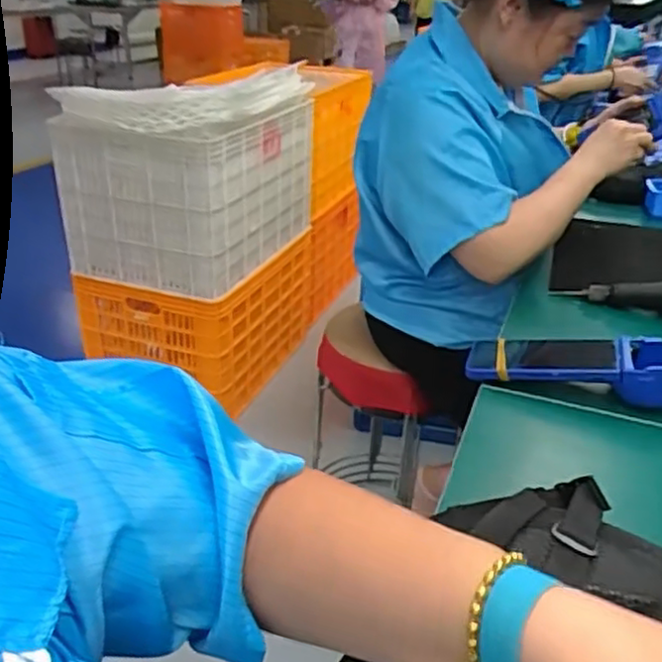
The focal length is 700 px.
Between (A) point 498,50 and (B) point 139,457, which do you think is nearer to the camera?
(B) point 139,457

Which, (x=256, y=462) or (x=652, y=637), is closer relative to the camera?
(x=652, y=637)

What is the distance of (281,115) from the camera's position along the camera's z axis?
1.769m

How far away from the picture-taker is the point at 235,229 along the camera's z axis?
5.686ft

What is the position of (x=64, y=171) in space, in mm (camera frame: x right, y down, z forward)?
(-633, -378, 1654)

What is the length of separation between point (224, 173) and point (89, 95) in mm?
332

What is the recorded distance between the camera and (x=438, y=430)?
1259 mm

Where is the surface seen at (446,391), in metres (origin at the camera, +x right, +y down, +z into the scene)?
(0.201, 0.106, 1.213)

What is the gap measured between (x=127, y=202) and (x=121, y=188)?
3.5cm

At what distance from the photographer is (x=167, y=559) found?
0.344m

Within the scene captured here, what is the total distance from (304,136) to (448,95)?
97.1 centimetres

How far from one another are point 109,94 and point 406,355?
0.892 meters

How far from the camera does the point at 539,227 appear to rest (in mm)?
971

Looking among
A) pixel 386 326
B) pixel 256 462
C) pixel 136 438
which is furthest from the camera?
pixel 386 326

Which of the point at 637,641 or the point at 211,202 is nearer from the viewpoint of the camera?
the point at 637,641

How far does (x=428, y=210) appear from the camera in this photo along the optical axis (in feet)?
3.316

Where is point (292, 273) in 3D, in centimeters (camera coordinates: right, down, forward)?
(-11.5, -17.5, 209.7)

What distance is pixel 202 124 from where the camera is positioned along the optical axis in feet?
4.859

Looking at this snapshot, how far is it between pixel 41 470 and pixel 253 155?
1.479 meters

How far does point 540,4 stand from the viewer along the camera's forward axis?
3.046ft

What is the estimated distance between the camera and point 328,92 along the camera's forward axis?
2227mm

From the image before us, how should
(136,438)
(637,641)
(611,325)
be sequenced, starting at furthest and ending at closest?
(611,325), (136,438), (637,641)

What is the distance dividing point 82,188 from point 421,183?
96.8 cm
